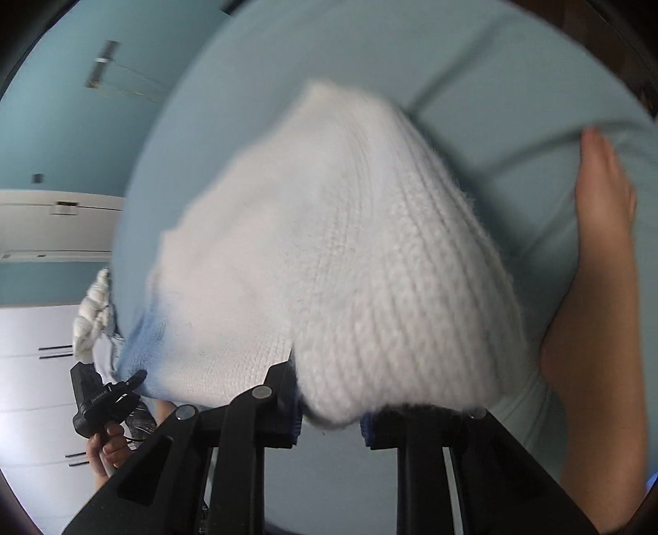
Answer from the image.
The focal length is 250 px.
- Find the real distance, not the image one, between the surface at (284, 441) and the surface at (158, 221).
- The distance from the surface at (284, 441) to the surface at (158, 221) is 44.6 centimetres.
- whether the surface at (158, 221) is farther from the viewer than the surface at (392, 403)
Write 1 for yes and 0 for no.
- 1
- Which has the larger distance to the camera, the surface at (173, 103) or the surface at (184, 146)?
- In this photo, of the surface at (173, 103) and the surface at (184, 146), the more distant one is the surface at (173, 103).
- Straight-line distance, the surface at (392, 403) to the surface at (184, 146)?
- The estimated distance from the surface at (184, 146) to the surface at (392, 403) is 47.3 centimetres.
